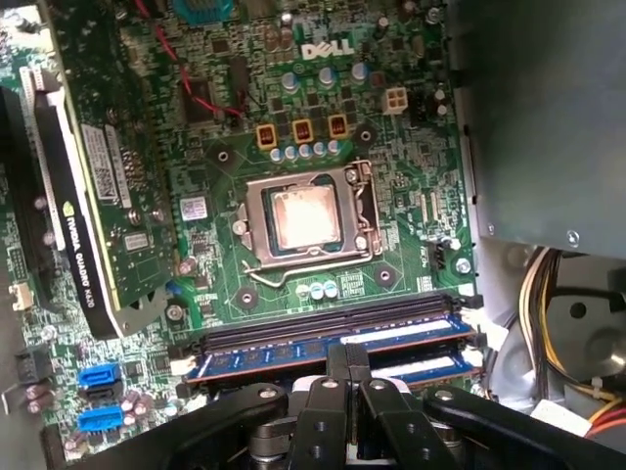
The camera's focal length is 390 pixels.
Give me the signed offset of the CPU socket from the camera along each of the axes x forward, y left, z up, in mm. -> [199, 6, 10]
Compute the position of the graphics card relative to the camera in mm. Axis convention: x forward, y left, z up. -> [129, 81, 14]
